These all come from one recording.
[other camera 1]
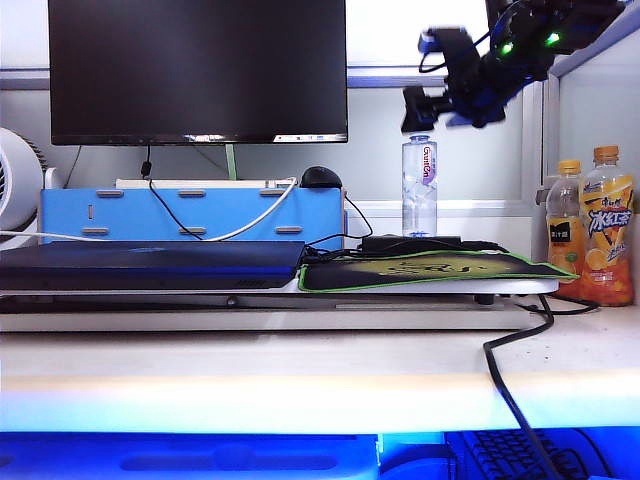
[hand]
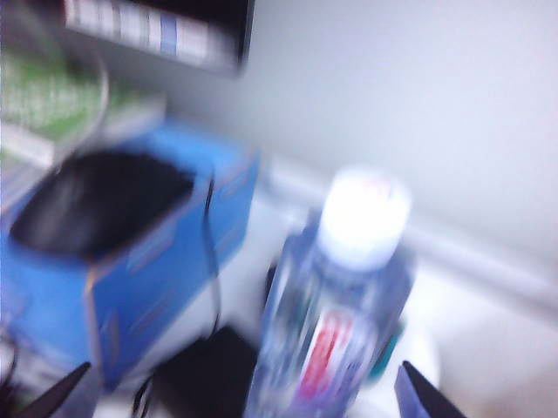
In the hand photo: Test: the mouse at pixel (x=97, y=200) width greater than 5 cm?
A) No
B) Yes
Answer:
B) Yes
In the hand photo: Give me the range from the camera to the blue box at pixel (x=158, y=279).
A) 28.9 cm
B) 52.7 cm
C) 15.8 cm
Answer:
A) 28.9 cm
